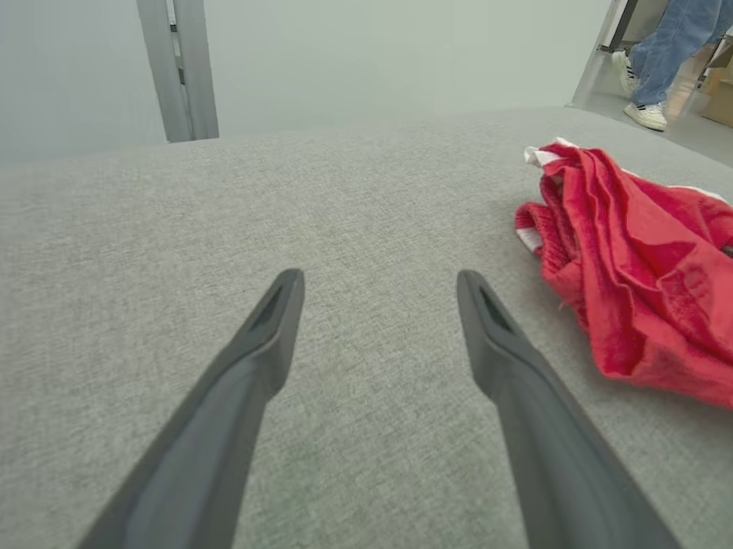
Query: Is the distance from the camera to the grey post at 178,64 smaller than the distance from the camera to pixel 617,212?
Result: No
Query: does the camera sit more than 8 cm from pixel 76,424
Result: Yes
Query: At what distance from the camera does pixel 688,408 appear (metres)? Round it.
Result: 0.16 m
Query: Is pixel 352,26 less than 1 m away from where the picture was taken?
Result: Yes
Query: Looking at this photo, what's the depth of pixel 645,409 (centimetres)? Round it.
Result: 15 cm
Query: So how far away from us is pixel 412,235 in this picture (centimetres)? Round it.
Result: 21 cm
